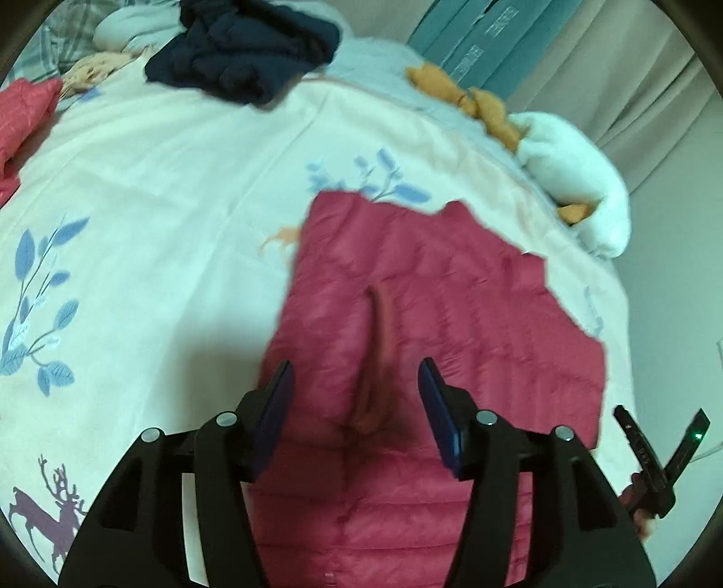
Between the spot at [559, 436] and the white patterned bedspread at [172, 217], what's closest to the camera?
The spot at [559, 436]
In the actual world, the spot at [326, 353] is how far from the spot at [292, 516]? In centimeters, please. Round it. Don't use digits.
Ten centimetres
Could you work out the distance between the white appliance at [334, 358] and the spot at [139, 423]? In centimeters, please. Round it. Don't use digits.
Not in the image
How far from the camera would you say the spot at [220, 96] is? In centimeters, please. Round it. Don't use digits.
Thirty centimetres
